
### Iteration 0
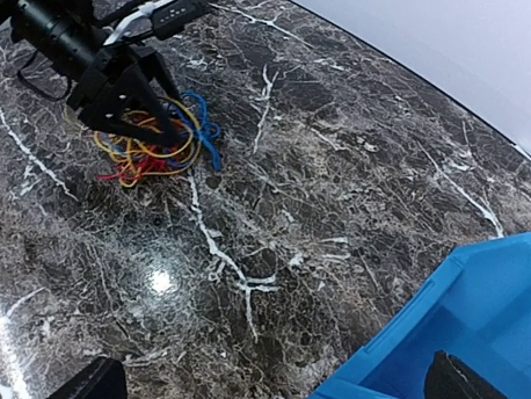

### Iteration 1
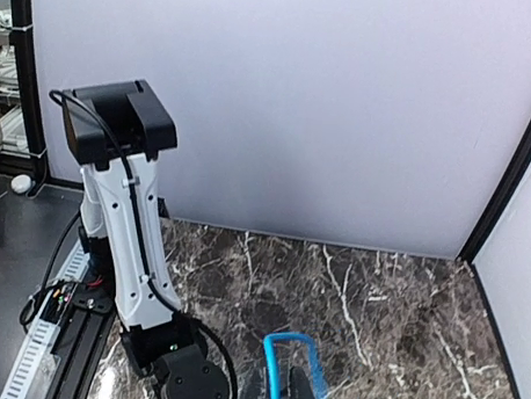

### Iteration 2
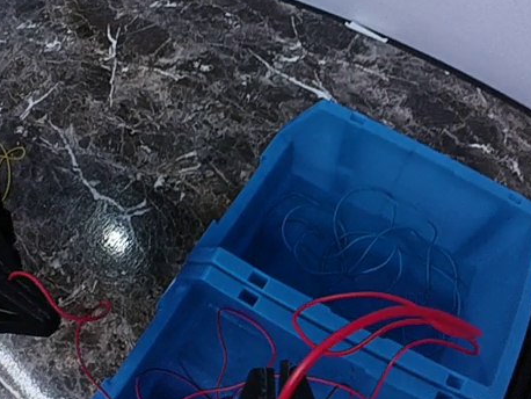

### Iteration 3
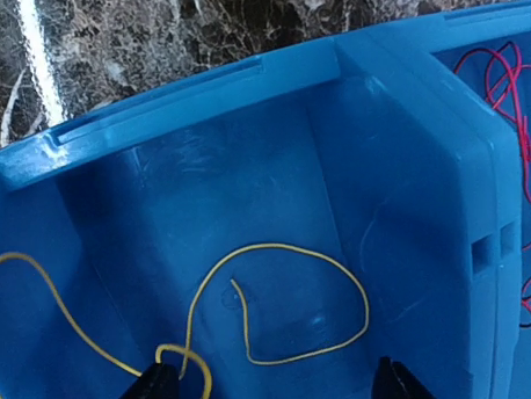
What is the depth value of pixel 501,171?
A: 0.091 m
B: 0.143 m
A
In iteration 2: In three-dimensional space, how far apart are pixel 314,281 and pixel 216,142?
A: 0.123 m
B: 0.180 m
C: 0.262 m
B
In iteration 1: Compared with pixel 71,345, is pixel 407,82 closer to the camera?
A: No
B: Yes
A
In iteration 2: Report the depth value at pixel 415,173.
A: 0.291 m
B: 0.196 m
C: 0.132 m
A
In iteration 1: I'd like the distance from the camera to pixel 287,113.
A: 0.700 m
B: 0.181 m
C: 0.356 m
A
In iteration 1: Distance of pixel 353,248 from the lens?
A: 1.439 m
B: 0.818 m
B
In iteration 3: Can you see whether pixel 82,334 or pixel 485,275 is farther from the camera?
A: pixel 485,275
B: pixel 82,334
B
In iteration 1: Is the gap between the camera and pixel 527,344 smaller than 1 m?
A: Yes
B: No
A
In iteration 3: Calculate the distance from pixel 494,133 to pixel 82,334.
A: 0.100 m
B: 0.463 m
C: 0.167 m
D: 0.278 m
C
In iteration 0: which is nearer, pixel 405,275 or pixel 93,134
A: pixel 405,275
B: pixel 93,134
A
